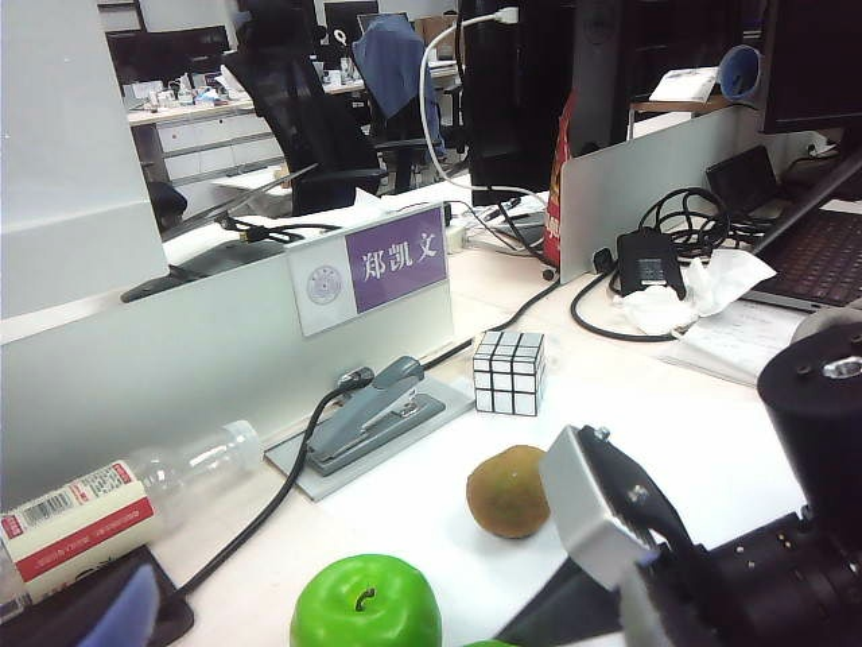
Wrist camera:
<question>How far should the jaws open to grab the stapler @ 381,411? Answer in centimetres. A rough figure will do. Tell me briefly.</question>
<answer>Roughly 5cm.</answer>
<question>real length of the stapler @ 381,411? Answer in centimetres. A rough figure will do. Answer in a sentence.</question>
<answer>I make the stapler @ 381,411 about 11cm.</answer>
